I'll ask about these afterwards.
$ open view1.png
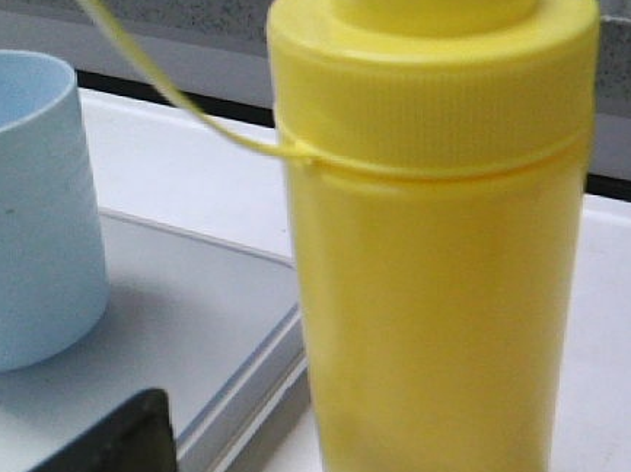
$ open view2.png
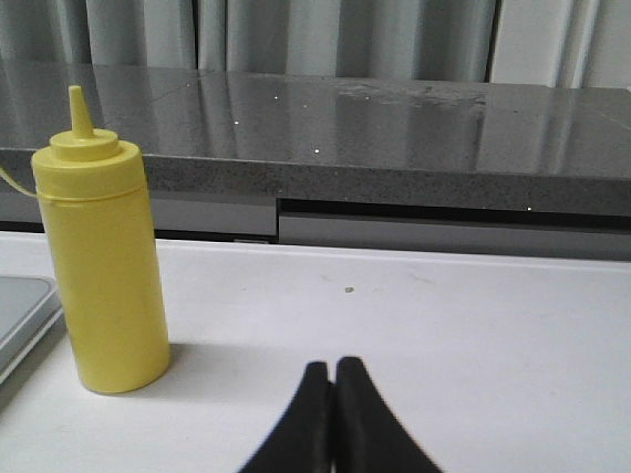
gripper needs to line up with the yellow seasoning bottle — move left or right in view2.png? left
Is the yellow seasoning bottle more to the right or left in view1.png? right
